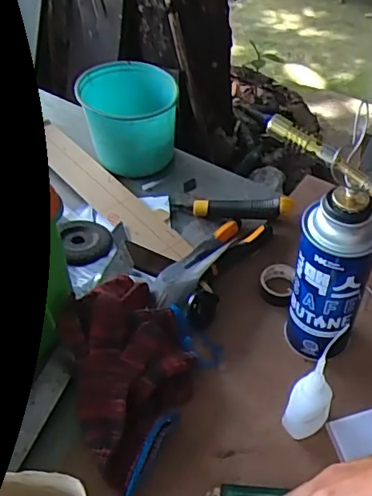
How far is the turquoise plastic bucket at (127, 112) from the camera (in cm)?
72.1
